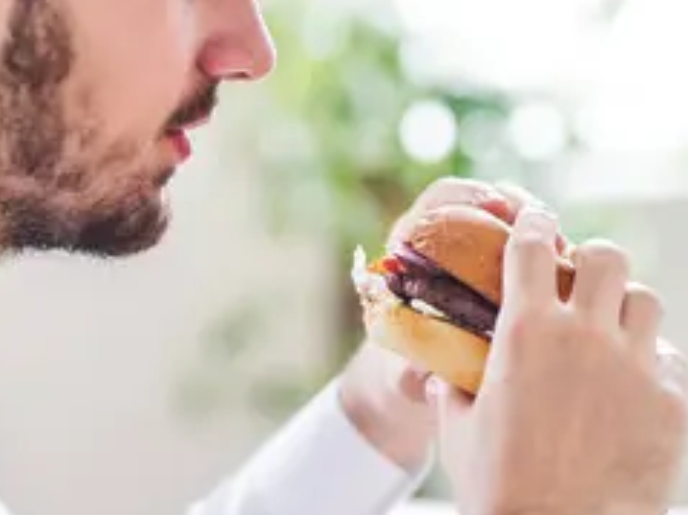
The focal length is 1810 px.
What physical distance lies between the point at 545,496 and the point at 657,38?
2.06 m

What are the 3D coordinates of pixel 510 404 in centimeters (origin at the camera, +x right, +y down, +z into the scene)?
(9, 8, 95)

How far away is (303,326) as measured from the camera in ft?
8.67

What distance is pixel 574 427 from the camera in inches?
37.3

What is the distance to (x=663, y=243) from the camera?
2826 millimetres

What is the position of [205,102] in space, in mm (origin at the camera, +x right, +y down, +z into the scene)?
(-82, -92, 1069)

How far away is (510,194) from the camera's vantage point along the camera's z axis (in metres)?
1.30

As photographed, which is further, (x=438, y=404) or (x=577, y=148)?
(x=577, y=148)

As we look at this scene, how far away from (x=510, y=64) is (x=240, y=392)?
0.63 meters

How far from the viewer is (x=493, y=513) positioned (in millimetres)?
935

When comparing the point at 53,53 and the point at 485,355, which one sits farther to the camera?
the point at 485,355

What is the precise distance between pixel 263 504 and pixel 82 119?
386 millimetres

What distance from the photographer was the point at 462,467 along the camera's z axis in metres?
0.99

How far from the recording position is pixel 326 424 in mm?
1286

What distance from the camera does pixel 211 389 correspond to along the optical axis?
2.59 metres

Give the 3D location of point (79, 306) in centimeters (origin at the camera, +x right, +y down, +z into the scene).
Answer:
(-37, 7, 254)

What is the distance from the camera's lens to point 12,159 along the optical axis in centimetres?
100

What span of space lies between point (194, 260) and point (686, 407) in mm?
1644

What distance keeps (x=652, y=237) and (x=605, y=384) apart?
74.2 inches

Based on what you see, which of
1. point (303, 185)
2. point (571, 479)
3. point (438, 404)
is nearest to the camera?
point (571, 479)

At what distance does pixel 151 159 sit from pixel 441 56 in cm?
155

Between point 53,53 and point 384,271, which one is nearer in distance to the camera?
point 53,53

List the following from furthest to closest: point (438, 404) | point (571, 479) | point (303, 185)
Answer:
1. point (303, 185)
2. point (438, 404)
3. point (571, 479)
